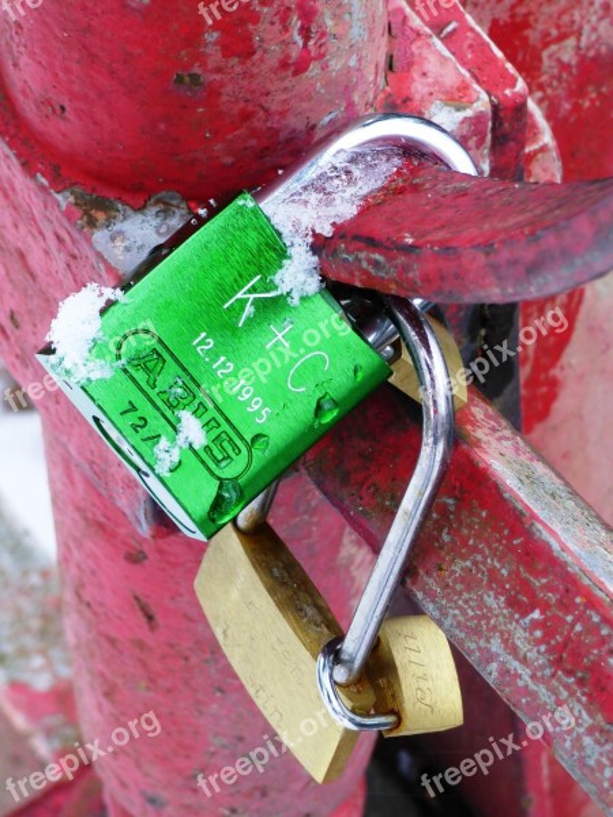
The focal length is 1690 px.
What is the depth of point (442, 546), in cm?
24.4
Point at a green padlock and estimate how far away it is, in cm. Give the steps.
Position in the image: (230, 351)
Edge pixels: (140, 478), (402, 119)
Span in the image = sqrt((402 - 140)^2 + (478 - 119)^2) = 444 px
True span ≈ 6.3 cm
Distance = focal length * true span / span in the image = 1690 * 6.3 / 444 = 24.0 cm
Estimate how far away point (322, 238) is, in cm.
23.5
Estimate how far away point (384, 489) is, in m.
0.254
